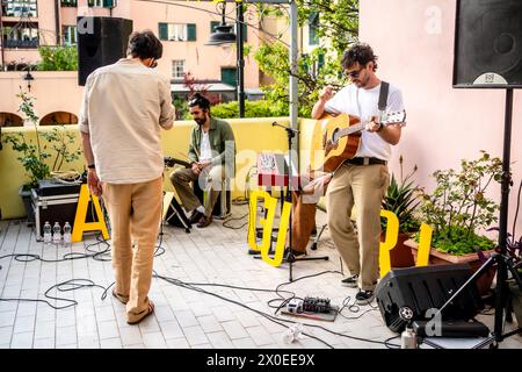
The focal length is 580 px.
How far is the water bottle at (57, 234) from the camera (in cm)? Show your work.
Edges: (57, 221), (57, 243)
True size ≈ 22.4 cm
Apparent size = 243 - 221 = 22 px
Depth = focal length · true size / apparent size = 580 · 22.4 / 22 = 590.5 cm
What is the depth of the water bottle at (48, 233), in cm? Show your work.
Edges: (47, 220), (47, 243)
True size ≈ 22.2 cm
Apparent size = 243 - 220 = 23 px
Depth = focal length · true size / apparent size = 580 · 22.2 / 23 = 559.8 cm
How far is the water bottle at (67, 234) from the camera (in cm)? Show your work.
Edges: (67, 221), (67, 245)
True size ≈ 24.2 cm
Apparent size = 245 - 221 = 24 px
Depth = focal length · true size / apparent size = 580 · 24.2 / 24 = 584.8 cm
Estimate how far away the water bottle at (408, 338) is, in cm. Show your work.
Edges: (409, 326), (409, 348)
True size ≈ 12.6 cm
Apparent size = 348 - 326 = 22 px
Depth = focal length · true size / apparent size = 580 · 12.6 / 22 = 332.2 cm
